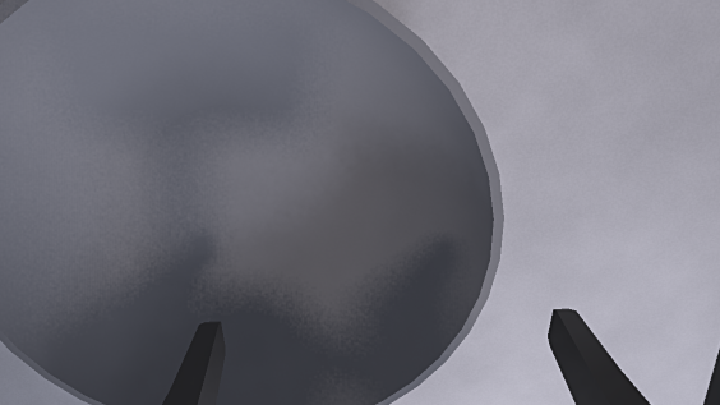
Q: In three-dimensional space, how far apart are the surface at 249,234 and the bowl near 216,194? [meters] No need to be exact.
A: ~0.02 m
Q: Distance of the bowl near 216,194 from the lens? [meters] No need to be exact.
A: ~0.20 m
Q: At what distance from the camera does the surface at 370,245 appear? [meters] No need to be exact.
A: ~0.21 m
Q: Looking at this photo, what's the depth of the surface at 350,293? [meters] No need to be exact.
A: ~0.21 m
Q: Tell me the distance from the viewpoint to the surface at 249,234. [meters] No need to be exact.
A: ~0.21 m
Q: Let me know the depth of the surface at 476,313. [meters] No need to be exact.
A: ~0.18 m
